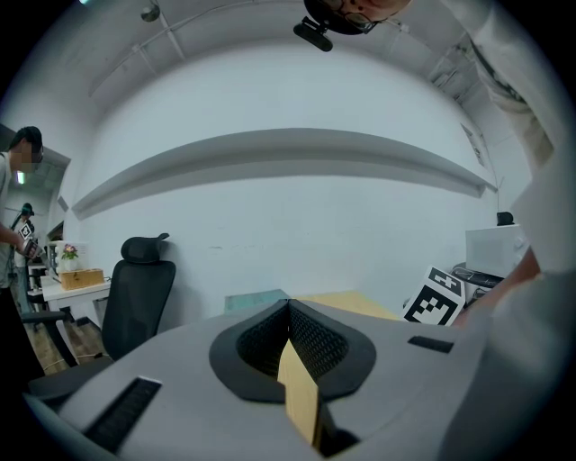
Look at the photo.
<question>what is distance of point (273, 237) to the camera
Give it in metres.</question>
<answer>0.645 meters</answer>
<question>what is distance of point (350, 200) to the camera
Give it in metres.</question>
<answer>0.659 meters</answer>
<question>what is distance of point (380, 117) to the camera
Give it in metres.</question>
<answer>0.541 meters</answer>
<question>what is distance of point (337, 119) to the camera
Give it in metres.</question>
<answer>0.528 meters</answer>
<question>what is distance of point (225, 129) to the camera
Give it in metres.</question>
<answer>0.519 meters</answer>
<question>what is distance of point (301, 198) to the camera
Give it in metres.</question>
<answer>0.660 meters</answer>
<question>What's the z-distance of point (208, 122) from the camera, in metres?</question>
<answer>0.527 meters</answer>
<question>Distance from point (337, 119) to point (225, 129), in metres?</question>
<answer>0.536 meters</answer>
